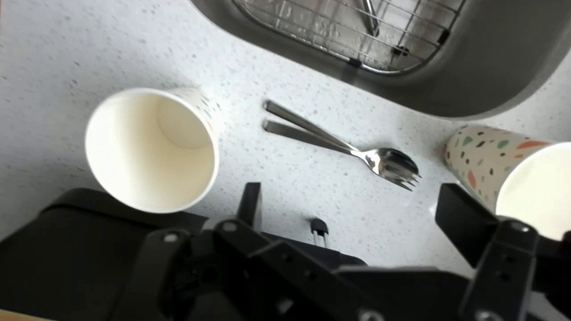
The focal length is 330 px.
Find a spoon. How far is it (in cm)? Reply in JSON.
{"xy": [377, 156], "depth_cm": 33.4}
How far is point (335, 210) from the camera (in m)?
0.370
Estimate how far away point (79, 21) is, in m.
0.291
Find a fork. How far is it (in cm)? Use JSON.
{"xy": [394, 174], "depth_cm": 33.1}
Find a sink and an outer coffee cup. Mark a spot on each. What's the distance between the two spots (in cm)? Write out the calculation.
Sink: at (508, 58), depth ≈ 39.3 cm
Outer coffee cup: at (151, 152), depth ≈ 29.1 cm
Gap across the image ≈ 40.3 cm
Depth gap = 39.3 - 29.1 = 10.2 cm
Distance = sqrt(gap across the image^2 + depth gap^2) = sqrt(40.3^2 + 10.2^2) = 41.6 cm
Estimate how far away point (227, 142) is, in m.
0.336
